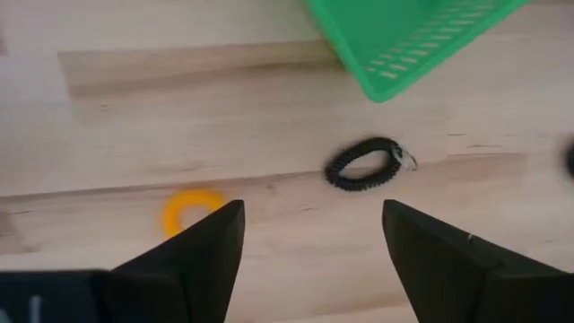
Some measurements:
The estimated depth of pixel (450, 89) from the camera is 22.1 centimetres.
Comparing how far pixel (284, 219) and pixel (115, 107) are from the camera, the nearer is pixel (115, 107).
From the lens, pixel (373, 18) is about 19.4 centimetres away.
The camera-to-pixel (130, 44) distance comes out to 18.0 centimetres.
